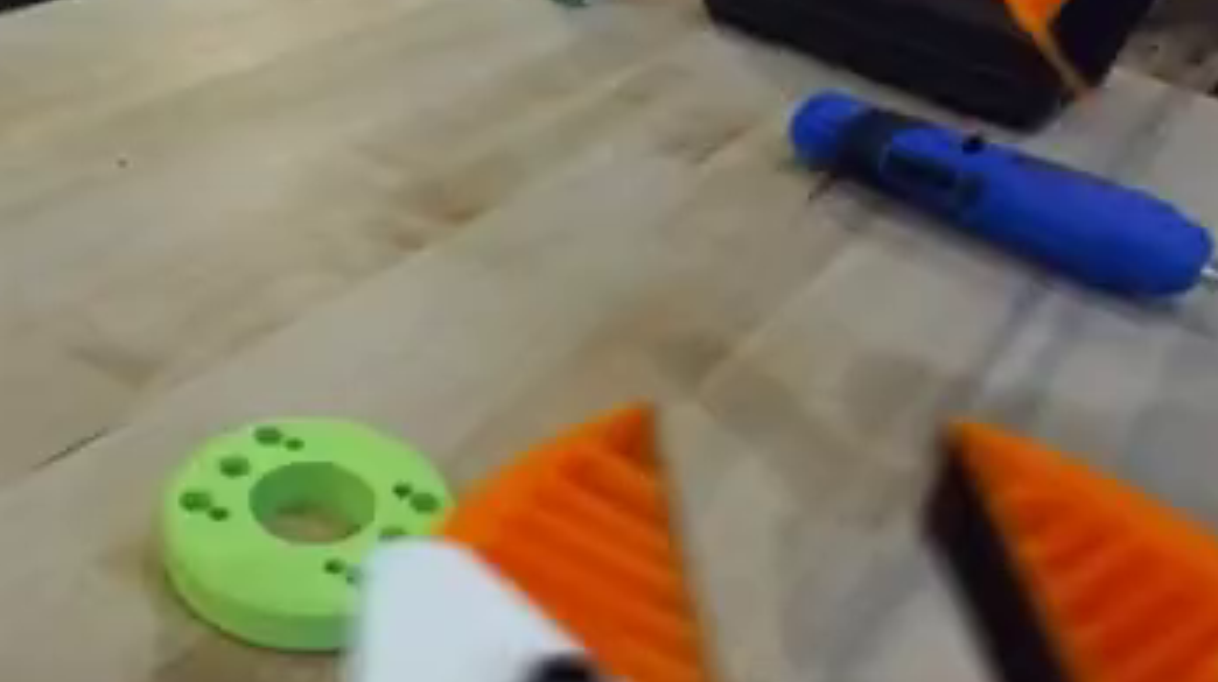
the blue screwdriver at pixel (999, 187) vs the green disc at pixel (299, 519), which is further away The blue screwdriver
